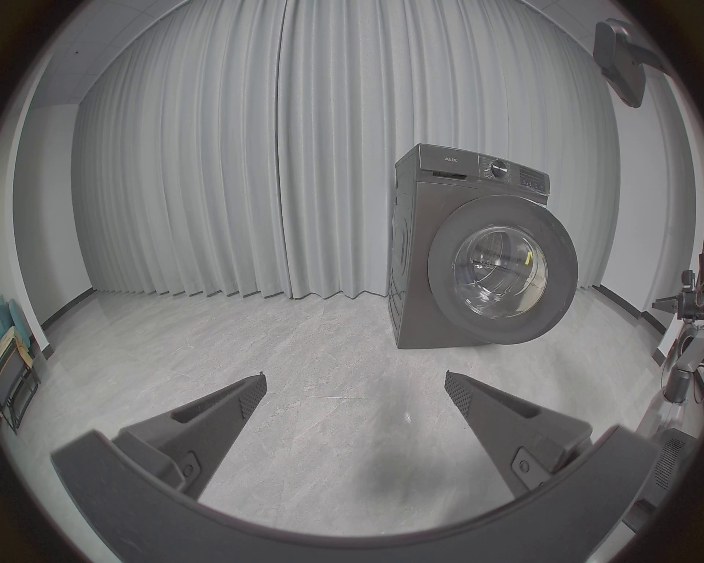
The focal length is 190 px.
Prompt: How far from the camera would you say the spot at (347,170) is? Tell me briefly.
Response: 95.8cm from the camera.

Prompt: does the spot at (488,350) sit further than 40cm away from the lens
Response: Yes

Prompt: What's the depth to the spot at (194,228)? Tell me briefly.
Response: It's roughly 108.3cm from the lens.

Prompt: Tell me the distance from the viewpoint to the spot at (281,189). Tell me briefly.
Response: Maybe 97.9cm.

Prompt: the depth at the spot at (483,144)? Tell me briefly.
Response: Maybe 84.9cm.

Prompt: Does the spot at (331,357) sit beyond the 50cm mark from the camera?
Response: Yes

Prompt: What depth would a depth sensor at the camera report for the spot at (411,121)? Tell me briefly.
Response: I'd estimate 83.9cm.

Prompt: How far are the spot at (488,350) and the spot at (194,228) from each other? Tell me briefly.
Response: It's about 195.9cm.

